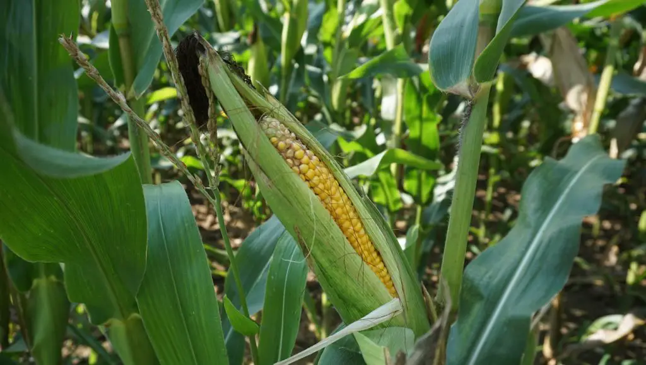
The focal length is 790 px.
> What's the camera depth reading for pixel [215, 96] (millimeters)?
557
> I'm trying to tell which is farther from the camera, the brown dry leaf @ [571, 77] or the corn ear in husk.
brown dry leaf
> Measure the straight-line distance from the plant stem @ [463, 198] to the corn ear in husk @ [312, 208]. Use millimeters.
112
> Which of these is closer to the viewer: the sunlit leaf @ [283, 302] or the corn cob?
corn cob
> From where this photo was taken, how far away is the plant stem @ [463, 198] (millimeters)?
575
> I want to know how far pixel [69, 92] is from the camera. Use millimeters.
694
